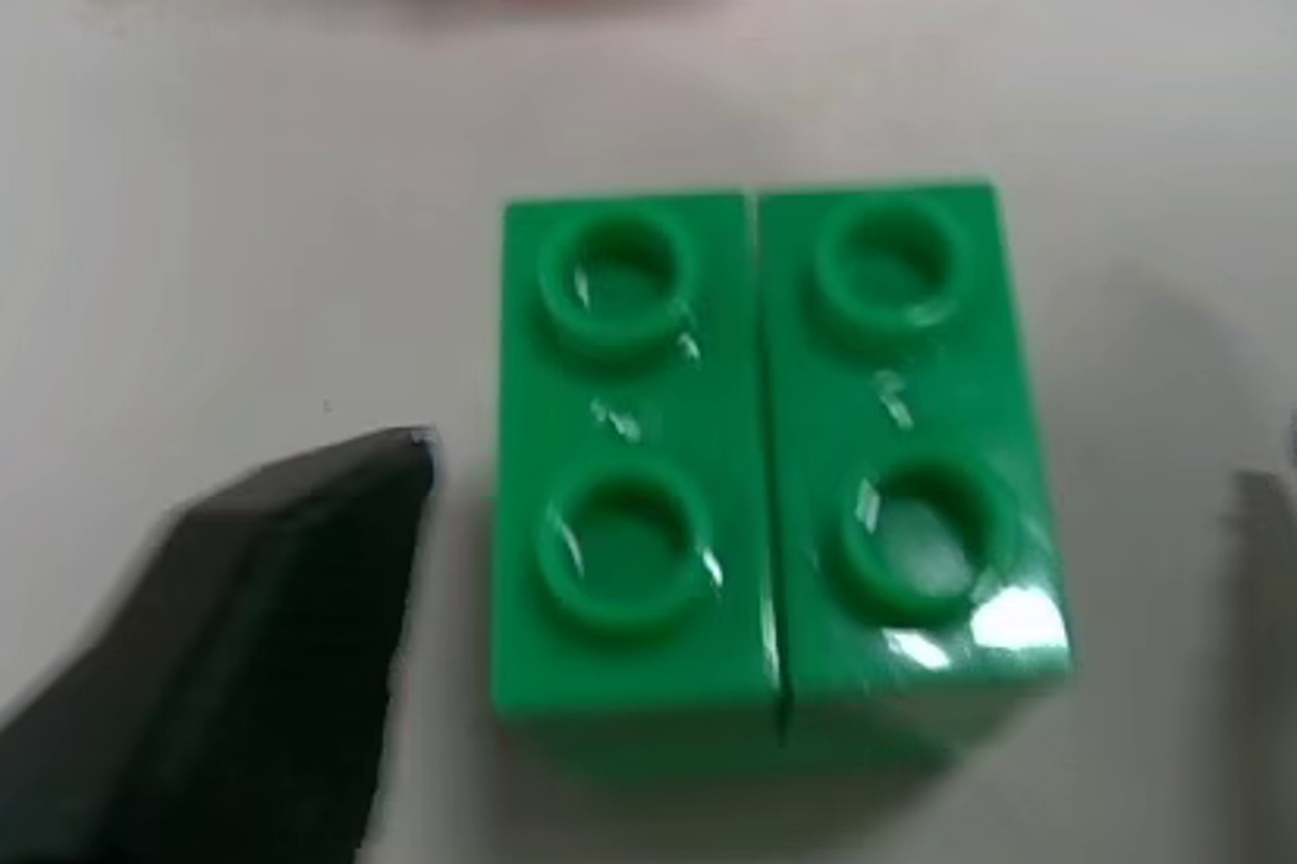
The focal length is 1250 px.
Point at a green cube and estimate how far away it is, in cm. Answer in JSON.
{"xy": [921, 582], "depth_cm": 7.8}
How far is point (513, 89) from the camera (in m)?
0.126
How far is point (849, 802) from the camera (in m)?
0.097
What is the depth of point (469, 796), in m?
0.095
